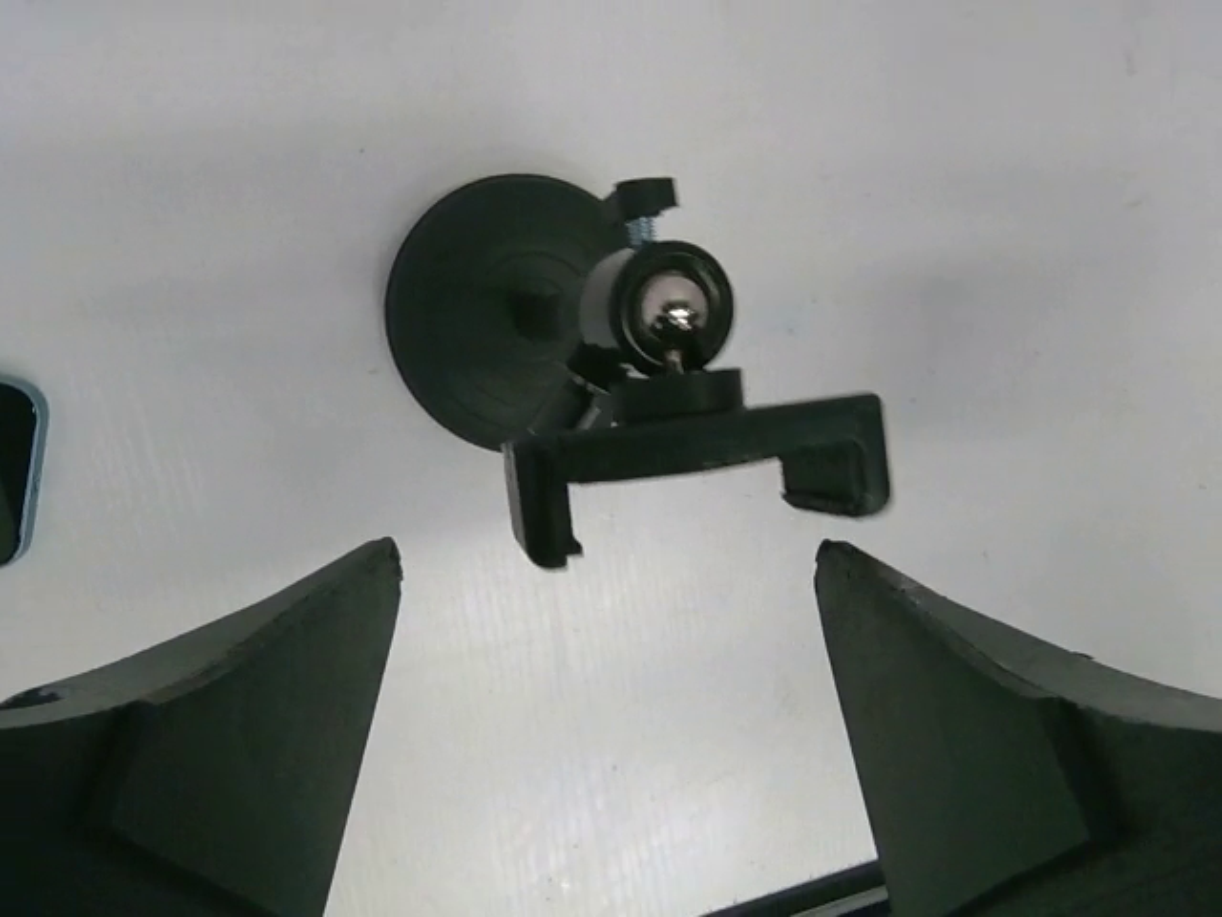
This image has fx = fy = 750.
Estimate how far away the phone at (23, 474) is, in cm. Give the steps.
Physical size ≈ 6.3 cm
Endpoints: (23, 381), (23, 551)
Apparent size = 551 - 381 = 170 px
Distance = focal length × physical size / apparent size = 750 × 6.3 / 170 = 27.8 cm
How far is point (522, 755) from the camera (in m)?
0.347
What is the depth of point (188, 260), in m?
0.272
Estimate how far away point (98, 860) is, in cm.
6.5
